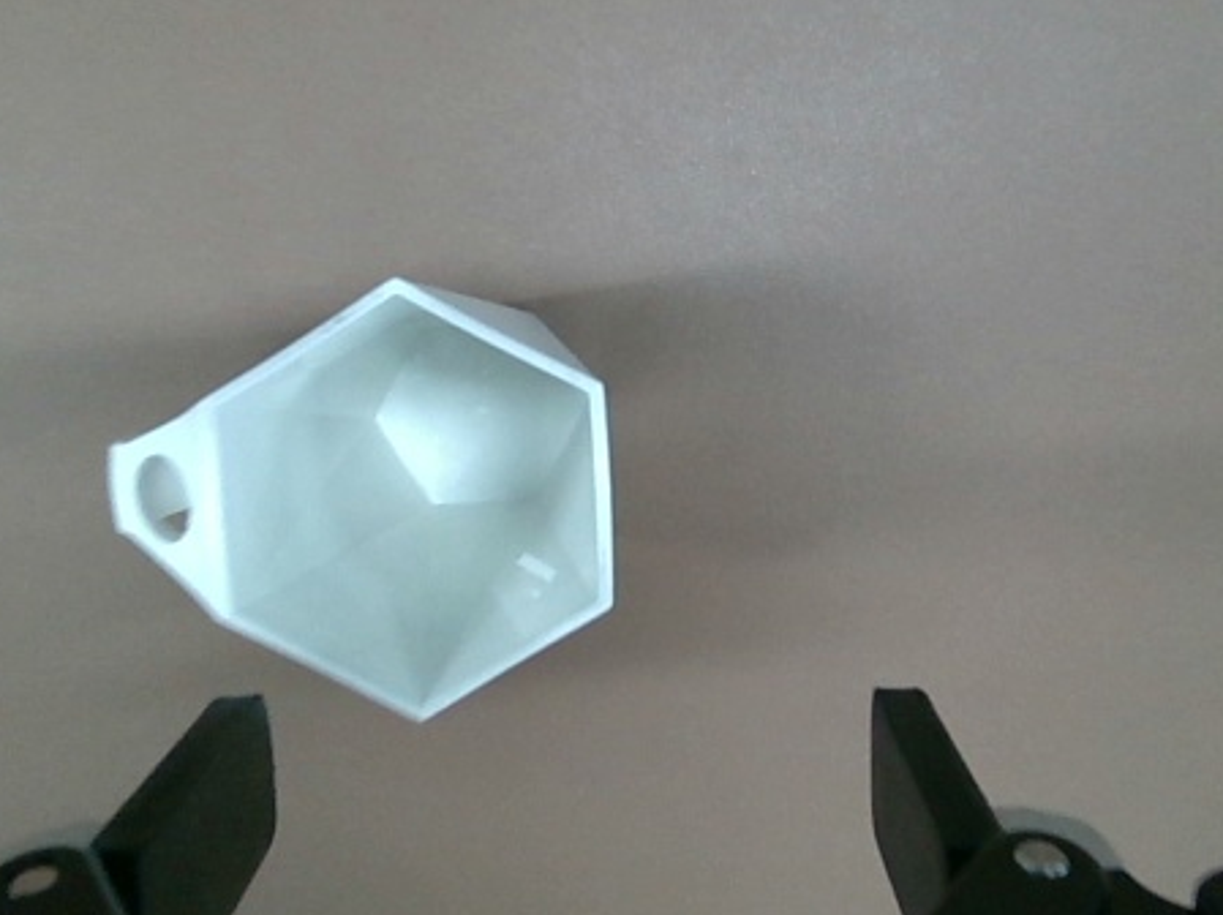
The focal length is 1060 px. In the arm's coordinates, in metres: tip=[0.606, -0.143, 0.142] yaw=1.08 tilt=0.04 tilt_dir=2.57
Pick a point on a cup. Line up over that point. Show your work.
Cup: pixel (418, 505)
Where the gripper would land: (598, 501)
Gap right in the picture ~ -0.050 m
Gap up in the picture ~ 0.002 m
Picture right, in the arm's axes = (cos(yaw), sin(yaw)) = (cos(1.08), sin(1.08)) = (0.471, 0.882)
Picture up, in the arm's axes = (-sin(yaw), cos(yaw)) = (-0.882, 0.471)
Move = gap right * picture right + gap up * picture up = -0.050 * (0.471, 0.882) + 0.002 * (-0.882, 0.471) = (-0.025, -0.043) m
Goal = tip + move = (0.606, -0.143) + (-0.025, -0.043) = (0.581, -0.186) m
Length of the move = sqrt((-0.025)**2 + (-0.043)**2) = 0.050 m
Lined up already (within 0.02 m)? 0.050 >= 0.02, so no
